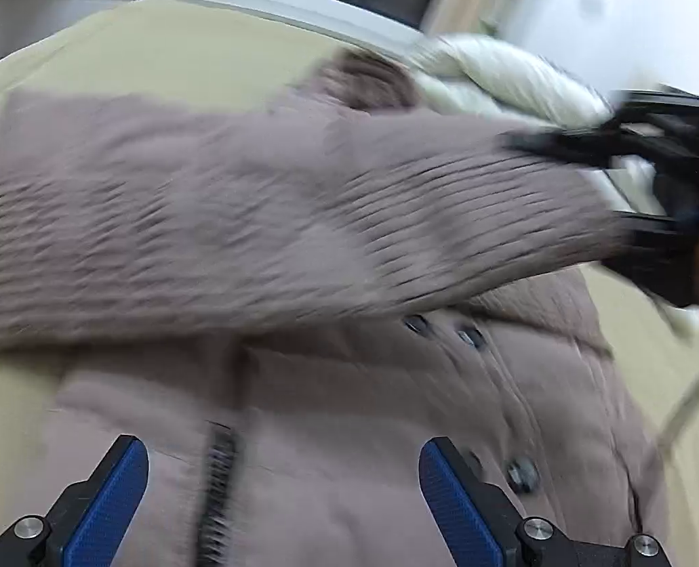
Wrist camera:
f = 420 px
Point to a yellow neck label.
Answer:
I don't see a yellow neck label.
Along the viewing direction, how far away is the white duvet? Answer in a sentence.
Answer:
Measured from the camera, the white duvet is 0.84m away.
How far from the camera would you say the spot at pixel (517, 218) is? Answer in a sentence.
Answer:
The spot at pixel (517, 218) sits 0.17m from the camera.
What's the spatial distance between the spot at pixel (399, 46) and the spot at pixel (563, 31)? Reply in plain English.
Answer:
Straight-line distance, the spot at pixel (399, 46) to the spot at pixel (563, 31): 1.21m.
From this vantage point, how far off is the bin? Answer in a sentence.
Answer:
I can't see the bin here.
